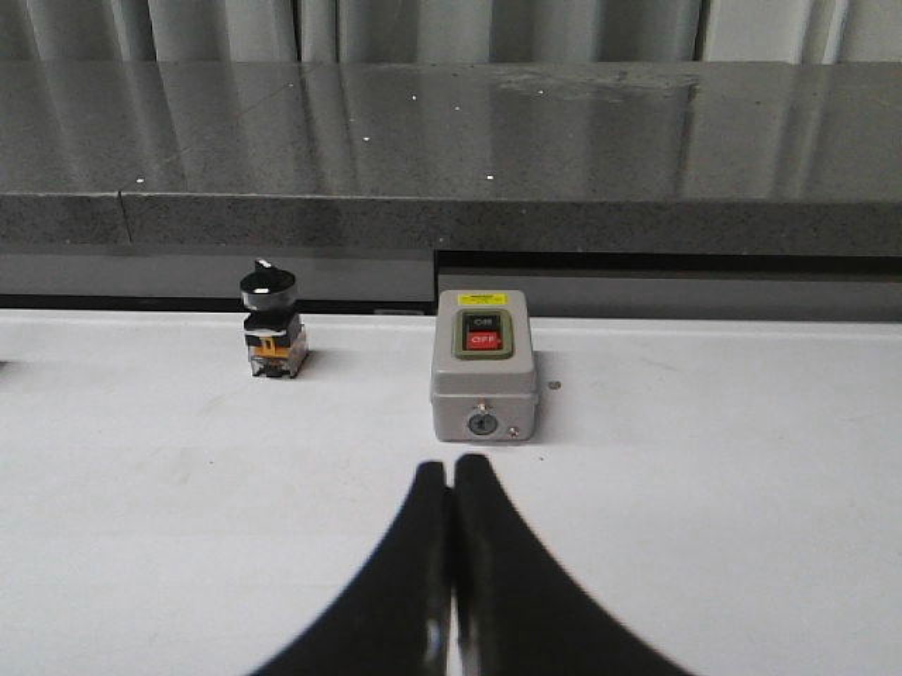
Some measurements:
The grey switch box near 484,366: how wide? 5.7 cm.
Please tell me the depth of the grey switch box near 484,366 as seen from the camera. 37.5 cm.
